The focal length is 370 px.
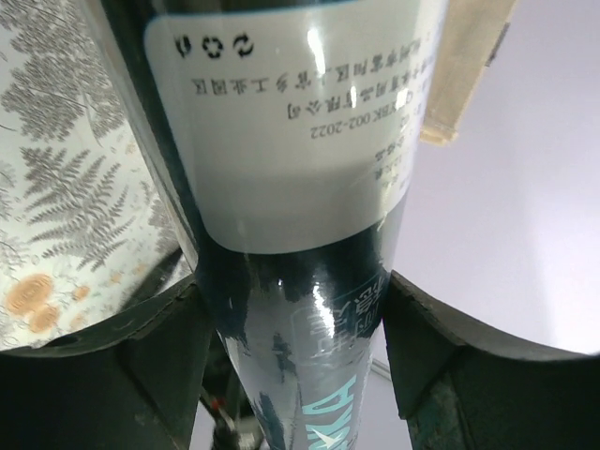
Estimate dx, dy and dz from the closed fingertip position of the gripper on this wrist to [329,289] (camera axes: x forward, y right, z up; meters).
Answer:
(-0.057, 0.009, 0.004)

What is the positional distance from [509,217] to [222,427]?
1.977 ft

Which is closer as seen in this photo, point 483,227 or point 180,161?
point 180,161

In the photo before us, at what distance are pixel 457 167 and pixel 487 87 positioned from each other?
0.147 m

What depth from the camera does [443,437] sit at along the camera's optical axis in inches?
3.15

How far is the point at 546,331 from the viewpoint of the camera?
0.762 metres

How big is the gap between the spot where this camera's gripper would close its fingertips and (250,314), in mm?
52

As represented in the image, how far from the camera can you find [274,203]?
0.237 feet

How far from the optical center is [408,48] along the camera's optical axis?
0.063 meters

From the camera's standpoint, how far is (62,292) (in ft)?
1.162

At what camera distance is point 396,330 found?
0.388ft

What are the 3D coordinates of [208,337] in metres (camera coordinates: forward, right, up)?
(0.132, -0.034, -0.040)

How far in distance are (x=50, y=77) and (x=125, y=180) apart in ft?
0.396

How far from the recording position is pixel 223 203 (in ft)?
0.241

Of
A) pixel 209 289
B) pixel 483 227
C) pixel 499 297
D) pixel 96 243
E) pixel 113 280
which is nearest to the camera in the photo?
pixel 209 289

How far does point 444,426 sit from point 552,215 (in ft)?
2.277

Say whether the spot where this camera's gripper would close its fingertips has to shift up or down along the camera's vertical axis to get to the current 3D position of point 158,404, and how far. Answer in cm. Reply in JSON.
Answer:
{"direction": "down", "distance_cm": 2.3}

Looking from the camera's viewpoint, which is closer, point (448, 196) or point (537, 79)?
point (537, 79)

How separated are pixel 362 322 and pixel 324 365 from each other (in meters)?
0.019

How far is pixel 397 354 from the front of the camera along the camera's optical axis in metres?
0.117

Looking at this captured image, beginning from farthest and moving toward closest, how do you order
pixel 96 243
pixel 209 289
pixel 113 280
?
1. pixel 113 280
2. pixel 96 243
3. pixel 209 289

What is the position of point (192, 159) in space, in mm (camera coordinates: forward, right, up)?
(68, -20, 13)

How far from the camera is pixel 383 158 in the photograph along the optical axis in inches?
2.96

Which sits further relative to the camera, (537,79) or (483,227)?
(483,227)

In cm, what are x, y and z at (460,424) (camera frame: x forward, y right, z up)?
(7.2, 3.2, -3.9)

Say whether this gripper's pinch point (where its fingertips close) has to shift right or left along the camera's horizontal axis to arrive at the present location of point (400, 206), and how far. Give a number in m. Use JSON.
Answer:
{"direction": "right", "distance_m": 0.028}

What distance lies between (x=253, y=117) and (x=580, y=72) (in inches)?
25.50
